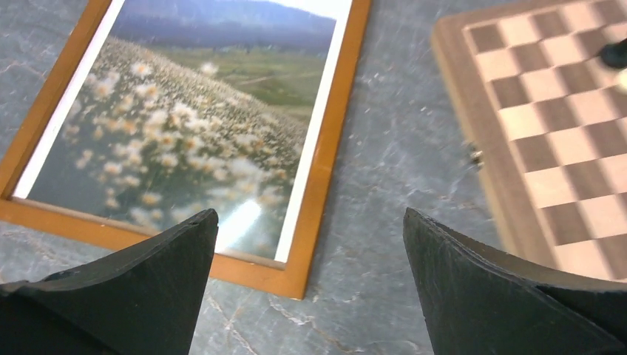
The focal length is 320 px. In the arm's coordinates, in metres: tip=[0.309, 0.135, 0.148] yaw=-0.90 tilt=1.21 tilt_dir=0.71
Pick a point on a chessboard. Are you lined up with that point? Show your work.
Chessboard: pixel (538, 99)
Spot straight below the gripper: (327, 249)
Error right in the picture ~ 0.192 m
Error up in the picture ~ 0.126 m
Picture right, in the arm's axes = (cos(yaw), sin(yaw)) = (cos(-0.90), sin(-0.90)) = (0.622, -0.783)
Picture up, in the arm's axes = (-sin(yaw), cos(yaw)) = (0.783, 0.622)
Move = error right * picture right + error up * picture up = 0.192 * (0.622, -0.783) + 0.126 * (0.783, 0.622) = (0.218, -0.072) m
Goal = tip + move = (0.309, 0.135) + (0.218, -0.072) = (0.527, 0.063) m
Distance to move = sqrt(0.218**2 + (-0.072)**2) = 0.230 m
Lined up (within 0.02 m)? 0.230 >= 0.02, so no
